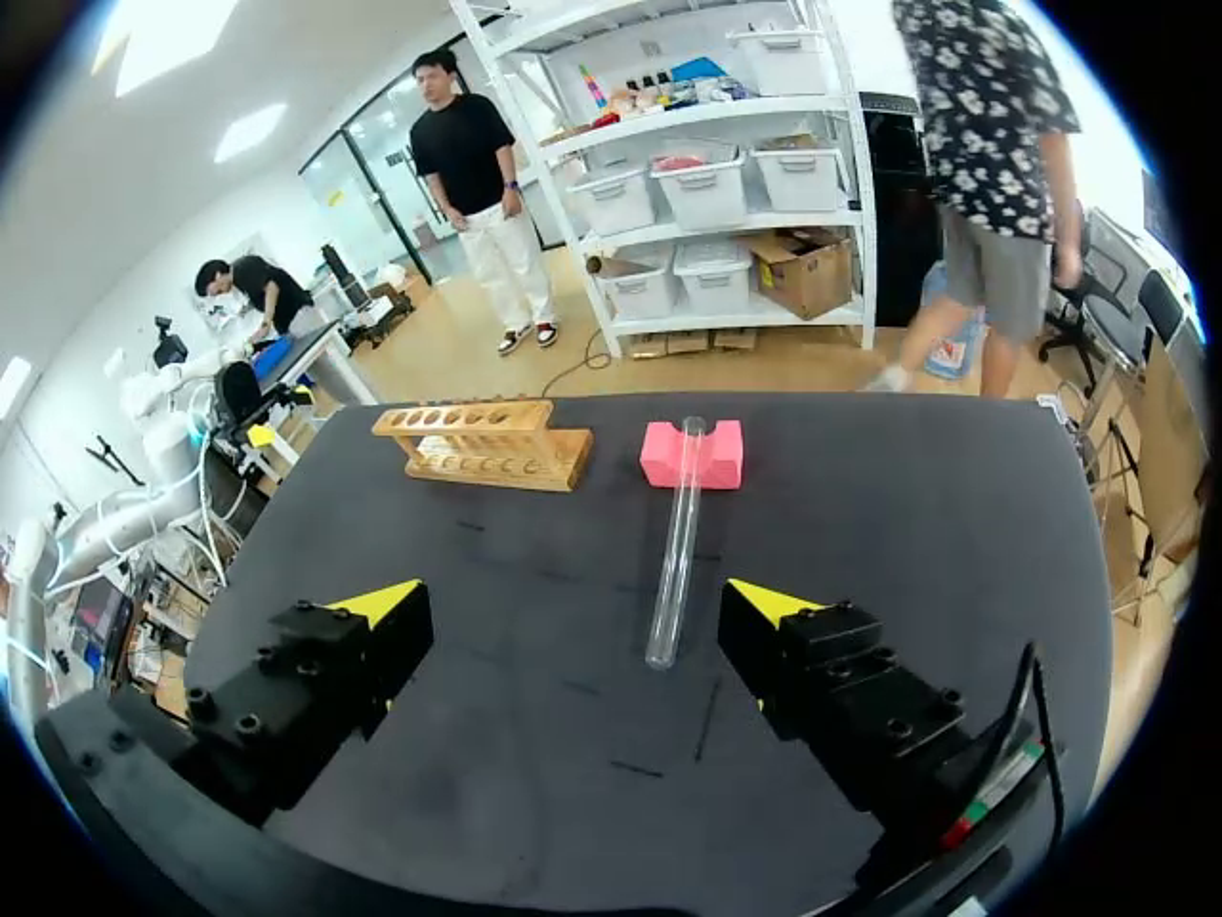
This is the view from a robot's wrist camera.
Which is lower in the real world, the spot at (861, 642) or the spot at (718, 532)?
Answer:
The spot at (718, 532).
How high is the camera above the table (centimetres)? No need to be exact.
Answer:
~28 cm.
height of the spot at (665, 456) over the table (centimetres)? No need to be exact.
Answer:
~3 cm.
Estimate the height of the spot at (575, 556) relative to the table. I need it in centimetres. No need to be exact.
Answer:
~0 cm.
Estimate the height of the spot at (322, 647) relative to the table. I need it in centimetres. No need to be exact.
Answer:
~23 cm.
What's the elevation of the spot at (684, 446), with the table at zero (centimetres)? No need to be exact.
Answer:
~3 cm.
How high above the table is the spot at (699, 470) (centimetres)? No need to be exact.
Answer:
~2 cm.
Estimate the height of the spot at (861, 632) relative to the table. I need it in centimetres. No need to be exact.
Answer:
~20 cm.
